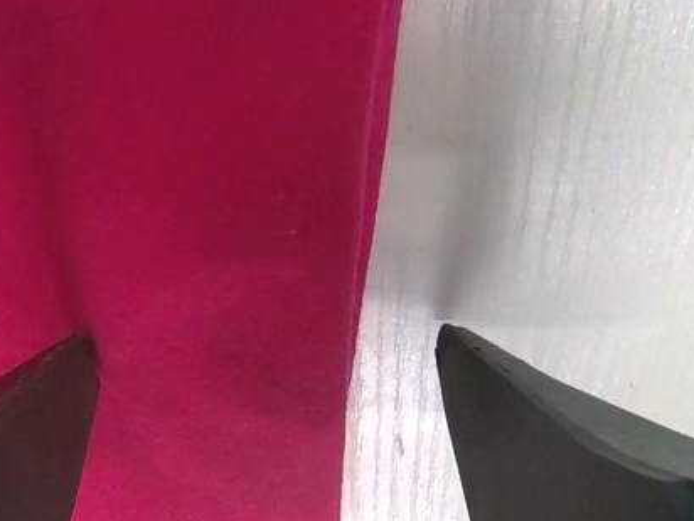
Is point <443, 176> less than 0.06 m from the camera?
no

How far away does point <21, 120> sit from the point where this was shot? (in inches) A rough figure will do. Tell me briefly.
Looking through the camera, point <21, 120> is about 5 in away.

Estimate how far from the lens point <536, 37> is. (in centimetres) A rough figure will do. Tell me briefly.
Point <536, 37> is at a depth of 13 cm.

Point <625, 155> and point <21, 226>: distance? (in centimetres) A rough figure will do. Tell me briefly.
The estimated distance from point <21, 226> to point <625, 155> is 13 cm.

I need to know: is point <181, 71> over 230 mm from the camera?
no

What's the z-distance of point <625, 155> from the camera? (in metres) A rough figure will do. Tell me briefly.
The depth of point <625, 155> is 0.14 m.

